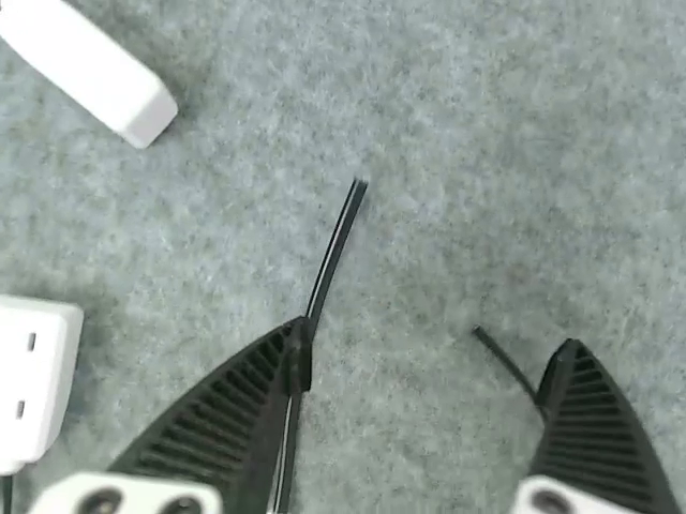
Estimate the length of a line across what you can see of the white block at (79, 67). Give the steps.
Physical size ≈ 2.1 cm
Edges: (62, 90), (107, 34)
Size in pixels = √((107 − 62)² + (90 − 34)²) = 72 px
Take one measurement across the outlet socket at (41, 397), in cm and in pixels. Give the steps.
Physical size ≈ 5.1 cm
Edges: (41, 300), (41, 456)
Size in pixels = 456 − 300 = 156 px
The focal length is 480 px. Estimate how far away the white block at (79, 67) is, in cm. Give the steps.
Distance = focal length × physical size ÷ size in pixels = 480 × 2.1 ÷ 72 = 14.0 cm
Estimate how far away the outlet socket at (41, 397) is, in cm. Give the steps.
Distance = focal length × physical size ÷ size in pixels = 480 × 5.1 ÷ 156 = 15.7 cm
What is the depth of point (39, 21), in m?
0.14
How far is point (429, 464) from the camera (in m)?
0.20
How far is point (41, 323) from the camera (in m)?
0.16
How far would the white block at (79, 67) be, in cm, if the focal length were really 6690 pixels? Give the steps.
Distance = focal length × physical size ÷ size in pixels = 6690 × 2.1 ÷ 72 = 195.1 cm
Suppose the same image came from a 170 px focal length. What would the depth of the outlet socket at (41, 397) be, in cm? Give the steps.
Distance = focal length × physical size ÷ size in pixels = 170 × 5.1 ÷ 156 = 5.6 cm
